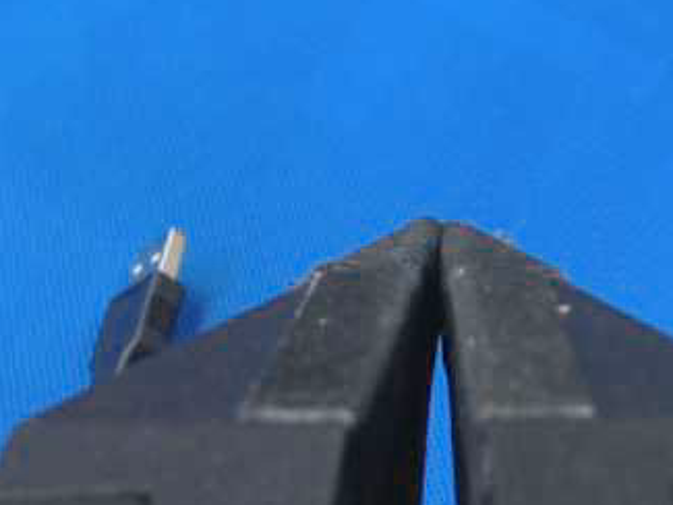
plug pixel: (145, 305)
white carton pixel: Not in view.
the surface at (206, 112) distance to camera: 30.4 centimeters.
